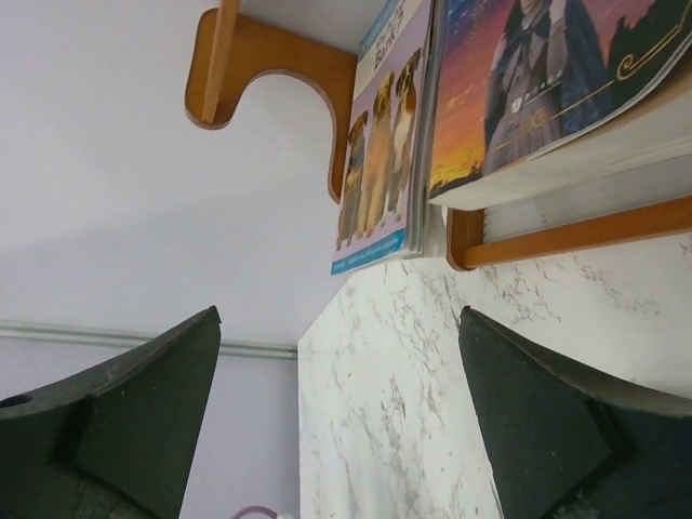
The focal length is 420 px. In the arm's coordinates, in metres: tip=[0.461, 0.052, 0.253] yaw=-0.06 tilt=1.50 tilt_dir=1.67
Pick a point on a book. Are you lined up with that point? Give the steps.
Book: at (536, 72)
Going straight down, the gripper lands: right of the picture
Error right in the picture ~ 0.070 m, ignoring height (the point only appears left of the landing spot because of the viewpoint)
Error up in the picture ~ 0.071 m
Picture right, in the arm's axes = (cos(yaw), sin(yaw)) = (cos(-0.06), sin(-0.06)) = (0.998, -0.060)
Picture up, in the arm's axes = (-sin(yaw), cos(yaw)) = (0.060, 0.998)
Move = error right * picture right + error up * picture up = 0.070 * (0.998, -0.060) + 0.071 * (0.060, 0.998) = (0.074, 0.067) m
Goal = tip + move = (0.461, 0.052) + (0.074, 0.067) = (0.535, 0.119) m
Length of the move = sqrt(0.074**2 + 0.067**2) = 0.100 m
Lined up (within 0.02 m)? 0.100 >= 0.02, so no
